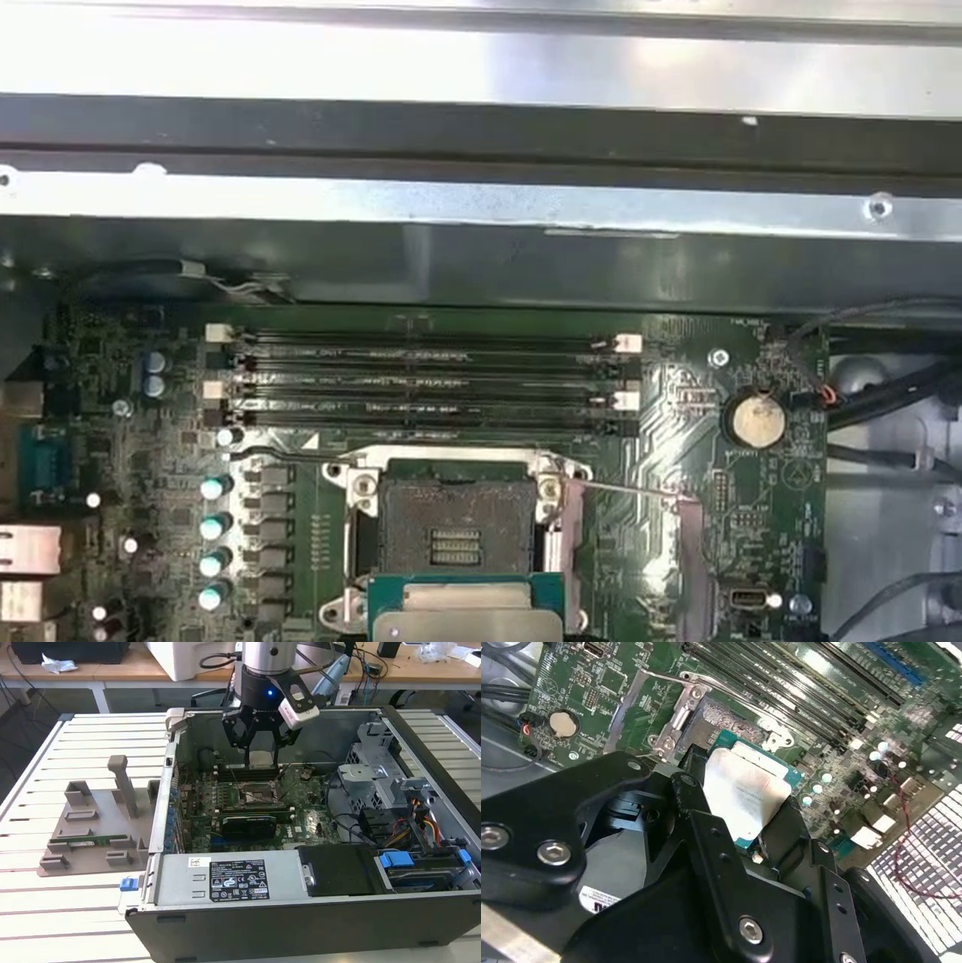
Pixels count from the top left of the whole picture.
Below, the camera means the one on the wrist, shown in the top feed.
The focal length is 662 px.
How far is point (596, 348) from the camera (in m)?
0.25
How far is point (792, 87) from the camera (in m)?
0.28
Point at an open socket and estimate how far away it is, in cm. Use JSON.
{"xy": [455, 533], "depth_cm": 25.1}
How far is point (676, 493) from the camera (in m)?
0.25
